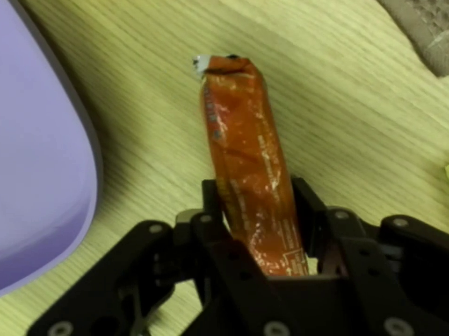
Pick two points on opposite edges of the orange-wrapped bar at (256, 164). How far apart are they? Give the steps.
Actual span ≈ 2.9 cm
Edge pixels: (214, 173), (284, 159)
Span in pixels = √((284 − 214)² + (173 − 159)²) = 71 px
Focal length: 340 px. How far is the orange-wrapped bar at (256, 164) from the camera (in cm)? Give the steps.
Distance from the camera = focal length × actual span ÷ span in pixels = 340 × 2.9 ÷ 71 = 13.9 cm
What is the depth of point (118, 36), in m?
0.173
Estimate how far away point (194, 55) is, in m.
0.168
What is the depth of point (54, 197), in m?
0.203
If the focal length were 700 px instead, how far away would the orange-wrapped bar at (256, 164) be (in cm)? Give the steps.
Distance from the camera = focal length × actual span ÷ span in pixels = 700 × 2.9 ÷ 71 = 28.6 cm
